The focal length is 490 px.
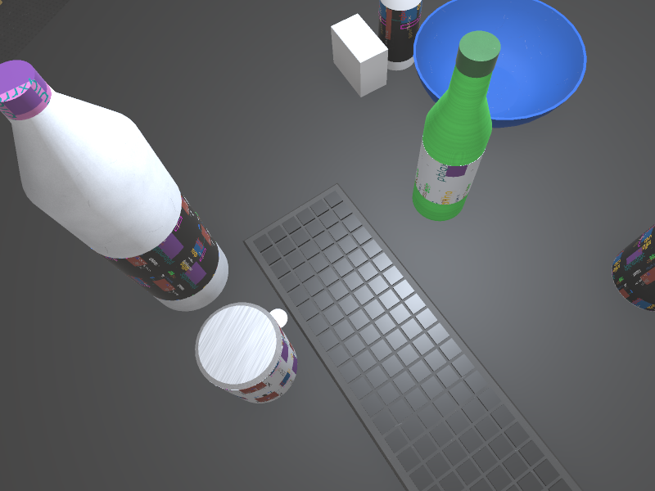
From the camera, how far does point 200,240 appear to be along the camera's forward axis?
1.517ft

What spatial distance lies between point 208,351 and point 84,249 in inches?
10.55

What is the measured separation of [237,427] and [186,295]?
0.462 ft

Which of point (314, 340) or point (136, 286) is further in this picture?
point (136, 286)

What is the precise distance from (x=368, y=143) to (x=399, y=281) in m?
0.189

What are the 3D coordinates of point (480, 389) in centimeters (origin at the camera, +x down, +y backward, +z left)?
(13.7, -47.1, -14.6)

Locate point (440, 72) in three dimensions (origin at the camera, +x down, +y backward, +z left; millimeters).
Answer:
(-222, -633, -146)

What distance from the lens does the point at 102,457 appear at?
19.17 inches

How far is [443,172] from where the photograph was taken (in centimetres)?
47.1

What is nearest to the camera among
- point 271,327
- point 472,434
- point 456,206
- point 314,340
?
point 271,327

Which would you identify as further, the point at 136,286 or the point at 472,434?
the point at 136,286

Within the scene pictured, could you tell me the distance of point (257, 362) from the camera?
40.3cm

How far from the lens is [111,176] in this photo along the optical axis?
1.069 feet

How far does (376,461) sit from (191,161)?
16.09 inches

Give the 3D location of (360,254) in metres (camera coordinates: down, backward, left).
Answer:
(0.009, -0.536, -0.036)

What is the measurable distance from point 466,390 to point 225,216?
32.8 cm

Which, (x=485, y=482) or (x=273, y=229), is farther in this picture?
(x=273, y=229)

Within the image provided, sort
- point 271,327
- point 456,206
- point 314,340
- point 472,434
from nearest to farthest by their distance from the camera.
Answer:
point 271,327 → point 472,434 → point 314,340 → point 456,206

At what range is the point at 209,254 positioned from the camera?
1.604ft

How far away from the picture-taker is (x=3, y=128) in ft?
2.182

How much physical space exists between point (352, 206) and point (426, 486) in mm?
294

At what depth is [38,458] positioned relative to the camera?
0.491m

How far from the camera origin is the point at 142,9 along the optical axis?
73.8 centimetres
